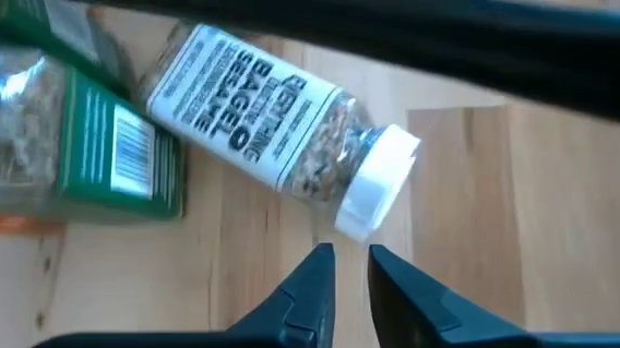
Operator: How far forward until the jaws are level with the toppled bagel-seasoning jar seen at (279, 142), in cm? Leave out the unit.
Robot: 3.4
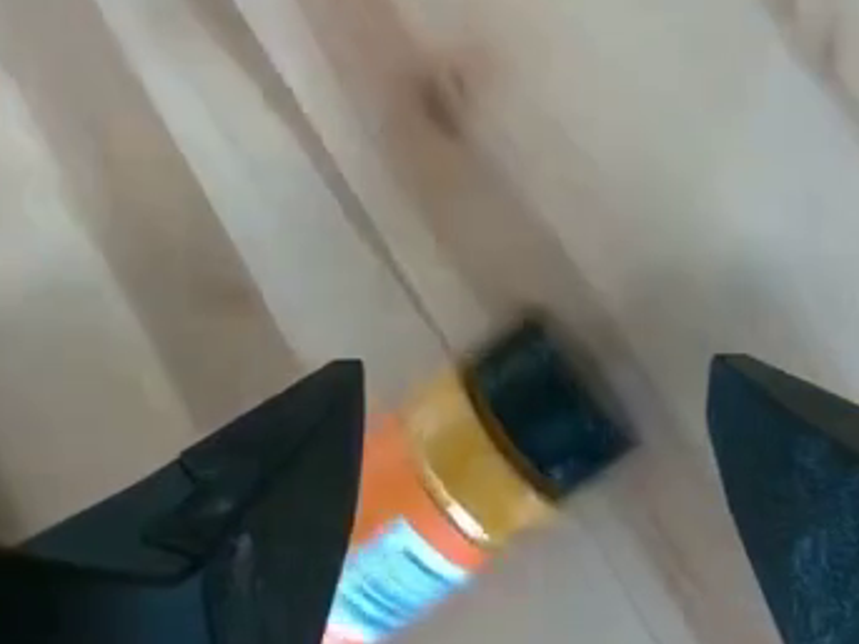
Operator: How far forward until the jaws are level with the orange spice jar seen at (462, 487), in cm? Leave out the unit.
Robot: 6.7
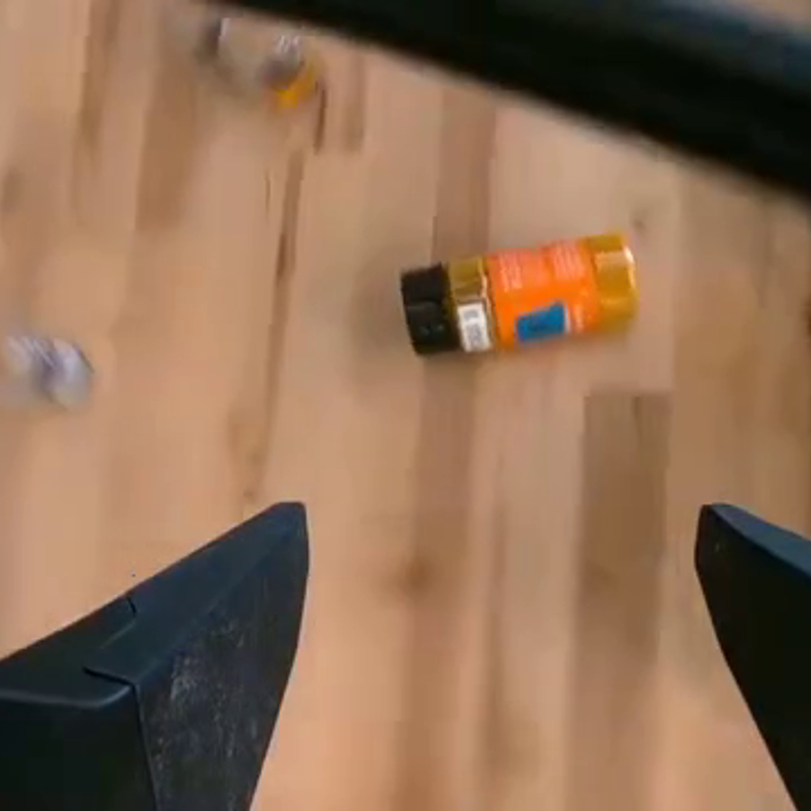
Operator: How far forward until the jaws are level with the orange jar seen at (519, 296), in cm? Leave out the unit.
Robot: 24.6
